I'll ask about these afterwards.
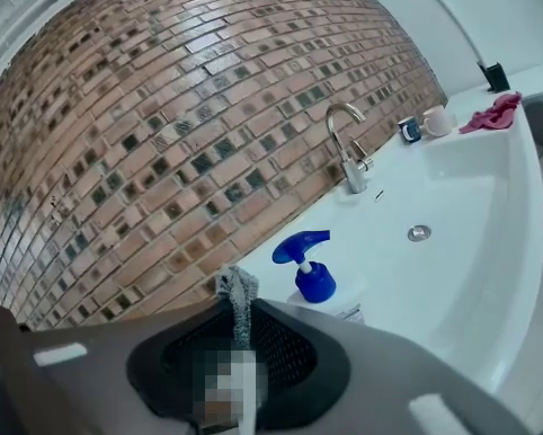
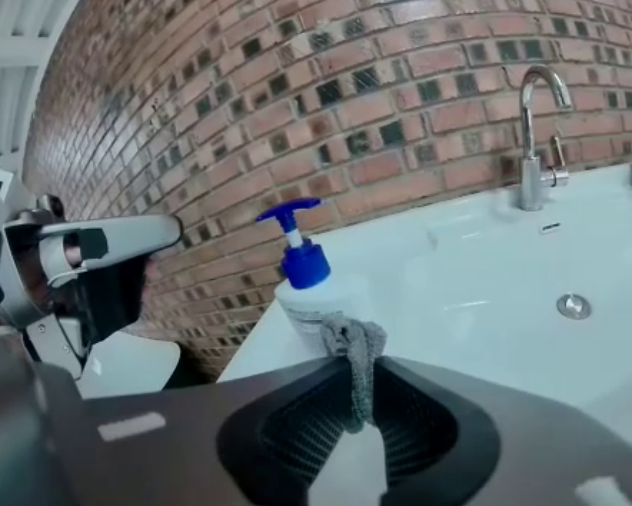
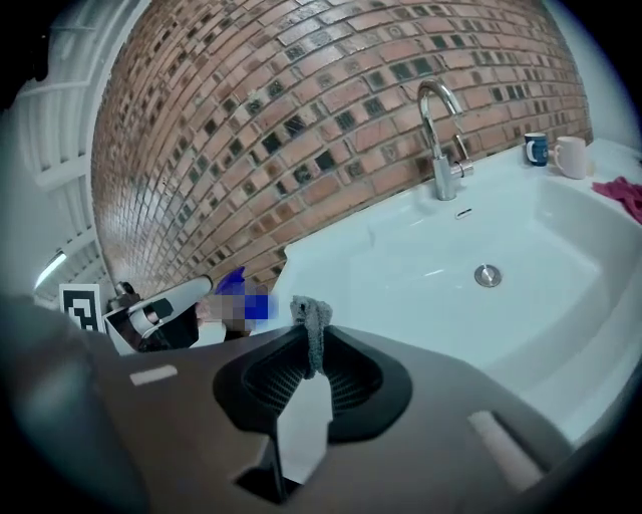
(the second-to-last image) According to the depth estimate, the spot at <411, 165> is 40 cm from the camera.
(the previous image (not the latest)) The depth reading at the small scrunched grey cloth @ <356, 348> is 10 cm.
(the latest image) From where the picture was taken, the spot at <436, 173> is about 27 cm away.
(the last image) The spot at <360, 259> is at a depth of 35 cm.
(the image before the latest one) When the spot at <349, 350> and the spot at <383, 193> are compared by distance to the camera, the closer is the spot at <349, 350>.
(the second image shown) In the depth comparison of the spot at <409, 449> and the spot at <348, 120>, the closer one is the spot at <409, 449>.
